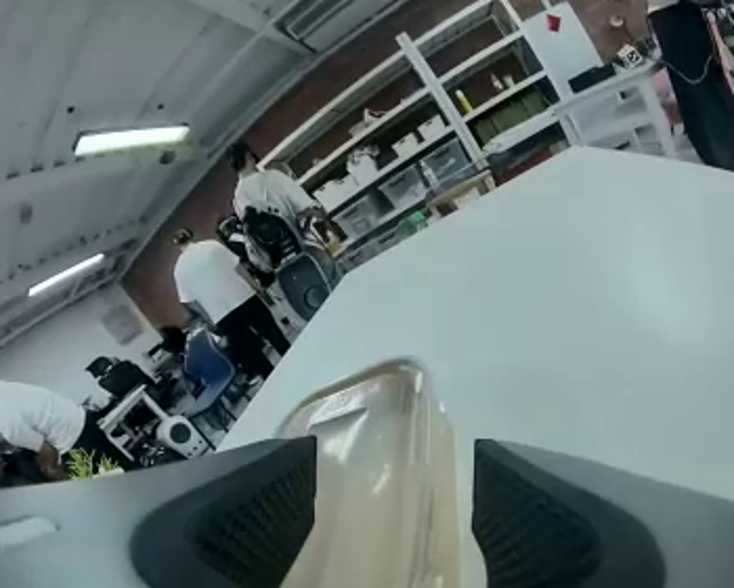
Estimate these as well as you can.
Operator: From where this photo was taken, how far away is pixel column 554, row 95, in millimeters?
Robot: 2301 millimeters
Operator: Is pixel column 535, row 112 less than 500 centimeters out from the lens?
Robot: yes
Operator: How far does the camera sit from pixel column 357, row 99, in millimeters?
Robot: 3047 millimeters
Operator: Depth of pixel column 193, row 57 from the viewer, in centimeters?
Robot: 231.9 centimeters
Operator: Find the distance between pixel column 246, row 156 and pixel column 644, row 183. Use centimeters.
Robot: 211.9 centimeters
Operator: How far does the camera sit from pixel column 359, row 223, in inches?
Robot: 128.1 inches
